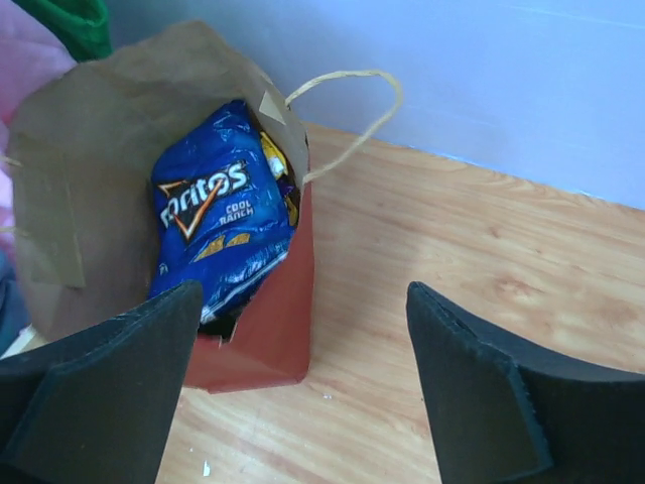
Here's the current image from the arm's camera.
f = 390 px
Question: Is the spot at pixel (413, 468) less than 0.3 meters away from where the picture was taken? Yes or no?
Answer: no

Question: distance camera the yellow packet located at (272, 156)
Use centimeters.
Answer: 43.7 centimeters

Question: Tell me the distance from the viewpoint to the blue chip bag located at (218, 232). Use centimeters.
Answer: 40.3 centimeters

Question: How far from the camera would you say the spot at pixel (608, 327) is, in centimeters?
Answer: 44.2 centimeters

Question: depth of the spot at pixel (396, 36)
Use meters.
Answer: 0.401 meters

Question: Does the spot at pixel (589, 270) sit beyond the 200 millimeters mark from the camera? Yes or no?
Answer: yes

